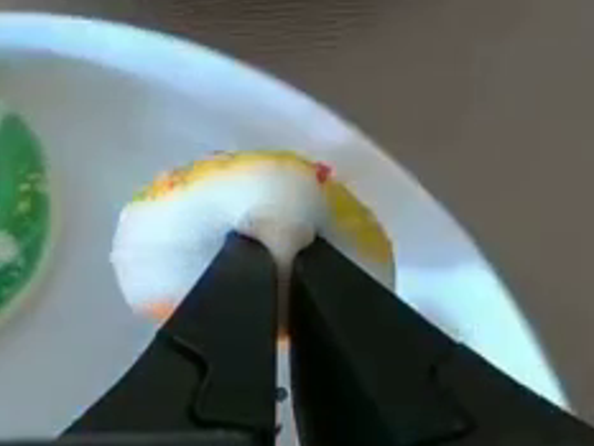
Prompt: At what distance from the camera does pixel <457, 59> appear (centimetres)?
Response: About 17.3 centimetres.

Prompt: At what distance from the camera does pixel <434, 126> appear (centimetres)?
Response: About 17.1 centimetres.

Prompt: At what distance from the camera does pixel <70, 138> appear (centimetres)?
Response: About 15.5 centimetres.

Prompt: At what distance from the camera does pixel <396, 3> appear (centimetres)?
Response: About 17.4 centimetres.

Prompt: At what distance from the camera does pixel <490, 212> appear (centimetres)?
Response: About 16.9 centimetres.

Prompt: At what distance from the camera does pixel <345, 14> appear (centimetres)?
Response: About 17.3 centimetres.

